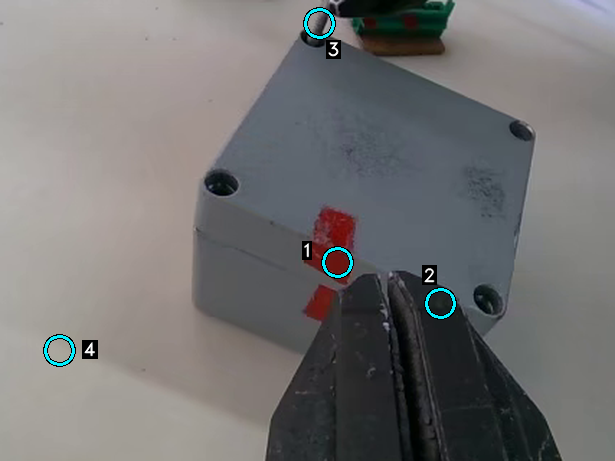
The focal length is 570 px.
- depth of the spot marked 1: 11.7cm
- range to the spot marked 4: 13.4cm
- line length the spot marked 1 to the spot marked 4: 7.0cm
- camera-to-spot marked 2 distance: 7.3cm
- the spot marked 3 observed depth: 13.4cm
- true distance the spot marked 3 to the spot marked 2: 8.6cm
